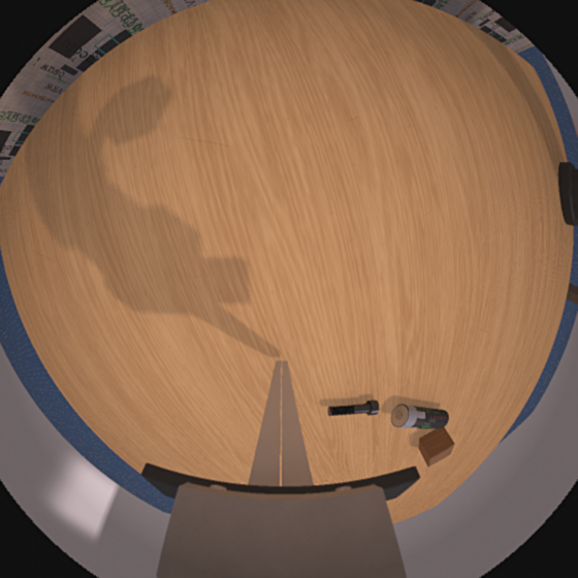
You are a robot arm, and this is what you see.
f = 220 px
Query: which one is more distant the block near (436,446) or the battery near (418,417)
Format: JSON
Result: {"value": "block"}
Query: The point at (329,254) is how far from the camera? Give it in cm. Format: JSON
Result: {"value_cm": 10.9}
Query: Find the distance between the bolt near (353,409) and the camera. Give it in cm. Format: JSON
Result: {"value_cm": 13.6}
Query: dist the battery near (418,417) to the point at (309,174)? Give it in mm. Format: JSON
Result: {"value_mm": 194}
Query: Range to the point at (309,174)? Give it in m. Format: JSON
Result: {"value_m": 0.096}
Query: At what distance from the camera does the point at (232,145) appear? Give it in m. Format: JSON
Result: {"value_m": 0.089}
